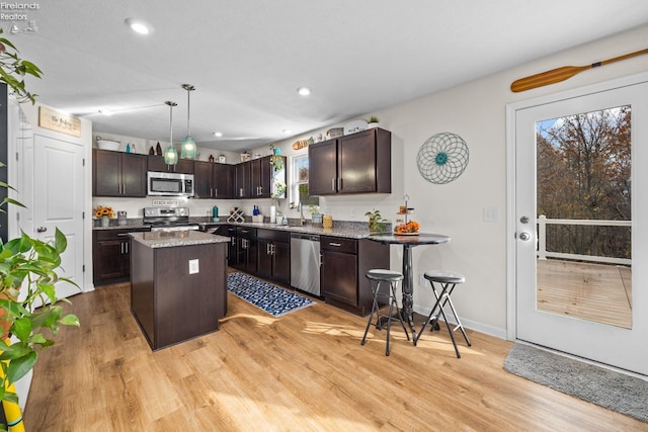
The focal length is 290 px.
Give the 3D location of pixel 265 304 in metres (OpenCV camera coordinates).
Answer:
(-0.72, 1.08, 3.55)

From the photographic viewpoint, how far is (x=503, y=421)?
5.44ft

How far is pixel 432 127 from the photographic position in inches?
126

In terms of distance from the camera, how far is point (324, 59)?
2492mm

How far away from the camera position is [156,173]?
5062 mm

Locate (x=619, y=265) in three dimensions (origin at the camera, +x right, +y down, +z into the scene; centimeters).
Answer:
(223, 37, 218)

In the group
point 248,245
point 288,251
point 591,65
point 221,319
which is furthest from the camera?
point 248,245

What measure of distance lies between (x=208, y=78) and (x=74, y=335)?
2.75 meters

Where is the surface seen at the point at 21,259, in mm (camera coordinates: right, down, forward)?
(-819, 118, 782)

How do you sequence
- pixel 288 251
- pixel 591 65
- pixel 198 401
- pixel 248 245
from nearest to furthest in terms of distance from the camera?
pixel 198 401
pixel 591 65
pixel 288 251
pixel 248 245

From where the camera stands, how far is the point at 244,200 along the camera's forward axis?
21.1ft

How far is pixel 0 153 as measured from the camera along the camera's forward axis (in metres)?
1.48

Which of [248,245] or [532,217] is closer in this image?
[532,217]

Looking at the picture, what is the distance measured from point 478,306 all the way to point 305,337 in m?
1.72

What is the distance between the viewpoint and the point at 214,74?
2.76 m

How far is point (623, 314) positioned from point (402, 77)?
104 inches

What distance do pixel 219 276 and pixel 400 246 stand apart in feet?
6.73

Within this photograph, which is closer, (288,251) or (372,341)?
(372,341)

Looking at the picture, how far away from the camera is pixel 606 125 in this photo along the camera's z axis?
2.21m

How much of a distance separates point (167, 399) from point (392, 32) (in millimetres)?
2941

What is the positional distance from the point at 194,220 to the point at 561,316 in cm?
585

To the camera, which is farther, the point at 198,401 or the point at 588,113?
the point at 588,113

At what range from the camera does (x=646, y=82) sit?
2.04 m
